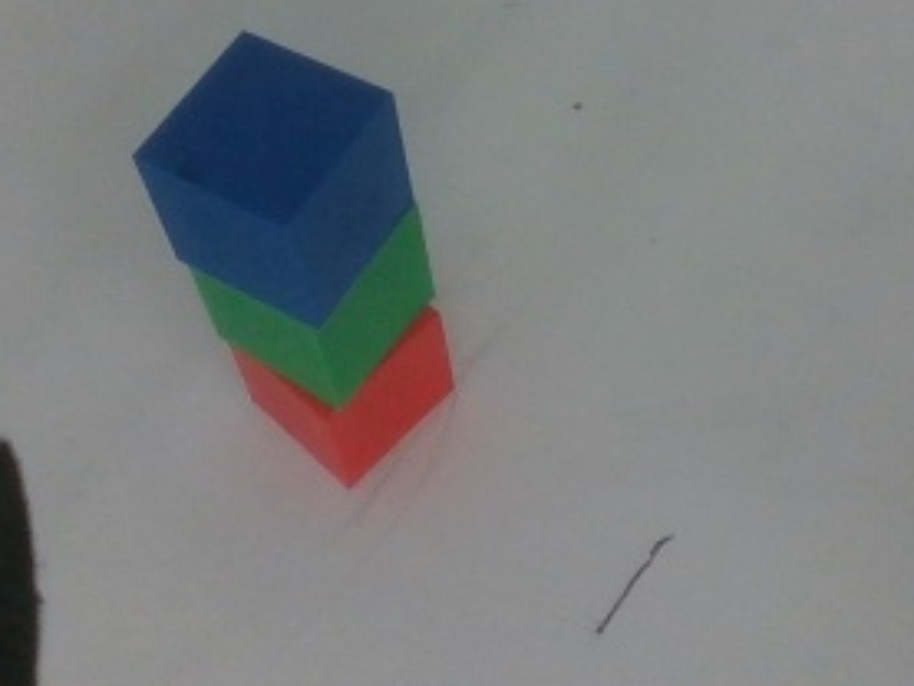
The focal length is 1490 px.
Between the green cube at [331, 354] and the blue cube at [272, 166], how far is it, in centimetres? 7.1 centimetres
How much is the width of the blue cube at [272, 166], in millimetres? 65 millimetres
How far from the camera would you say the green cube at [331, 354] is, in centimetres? 42.4 centimetres
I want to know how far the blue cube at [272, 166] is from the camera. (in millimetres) 378 millimetres
